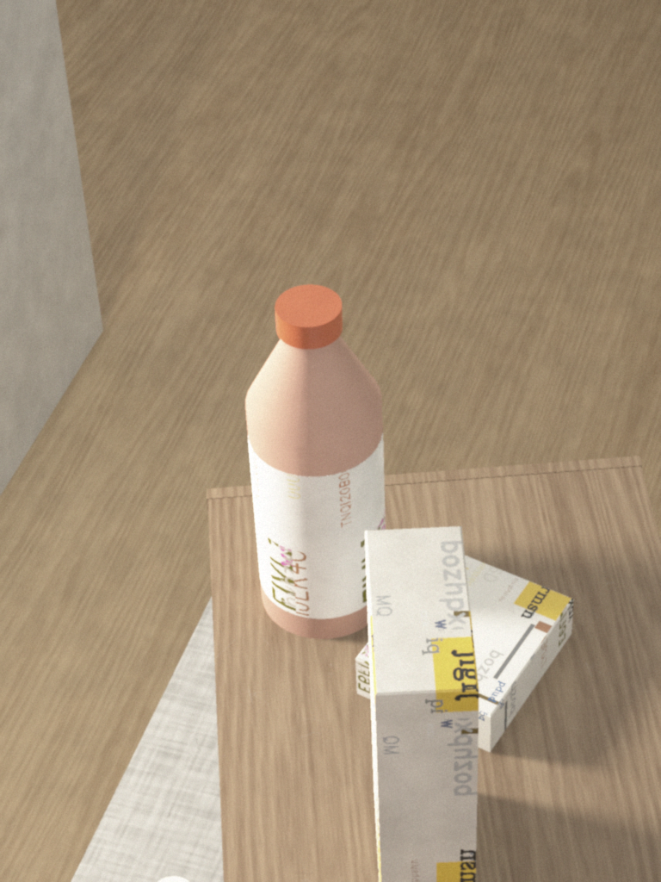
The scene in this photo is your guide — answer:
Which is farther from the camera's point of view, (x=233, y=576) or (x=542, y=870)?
(x=233, y=576)

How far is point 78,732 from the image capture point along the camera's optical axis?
2854 millimetres

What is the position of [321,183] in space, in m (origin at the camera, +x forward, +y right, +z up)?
(3.769, -0.016, 0.466)

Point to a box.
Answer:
[423,704]

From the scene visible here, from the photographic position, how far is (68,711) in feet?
9.455

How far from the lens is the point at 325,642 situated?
3.396ft

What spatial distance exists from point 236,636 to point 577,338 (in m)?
2.445

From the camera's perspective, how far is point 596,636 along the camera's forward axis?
103.1 centimetres

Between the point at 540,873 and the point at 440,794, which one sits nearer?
the point at 440,794

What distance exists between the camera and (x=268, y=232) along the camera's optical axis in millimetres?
3669

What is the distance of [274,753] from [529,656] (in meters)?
0.129

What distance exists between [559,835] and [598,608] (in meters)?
0.141

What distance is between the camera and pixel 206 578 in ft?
10.036

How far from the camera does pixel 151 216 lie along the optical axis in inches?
146.27

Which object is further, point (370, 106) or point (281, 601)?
point (370, 106)

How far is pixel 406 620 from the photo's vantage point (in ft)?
2.657

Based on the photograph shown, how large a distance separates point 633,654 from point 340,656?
0.472ft

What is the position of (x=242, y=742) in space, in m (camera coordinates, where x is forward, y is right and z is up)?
(0.991, -0.042, -0.143)
